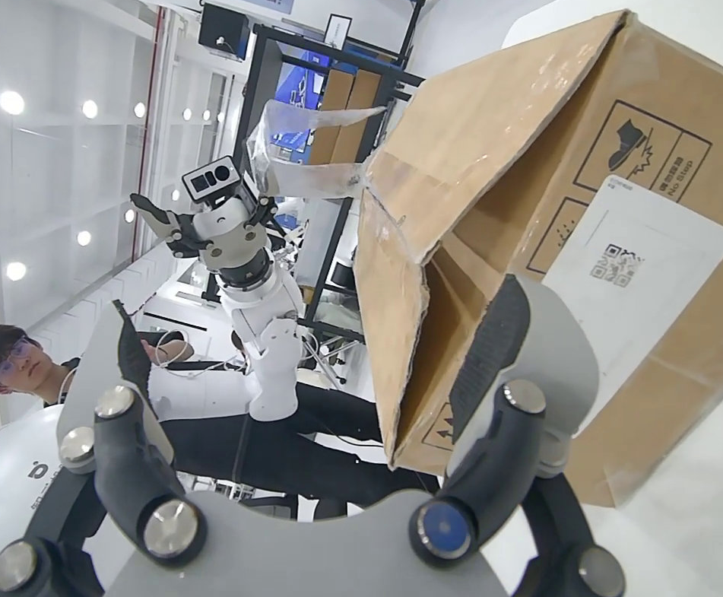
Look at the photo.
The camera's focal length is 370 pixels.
Seen from the camera, point (424, 147) lies at a depth of twenty-six centimetres.
The distance between the camera and point (501, 94) comes out to nineteen centimetres.
From the viewpoint of this photo, point (543, 333) is eight centimetres away.
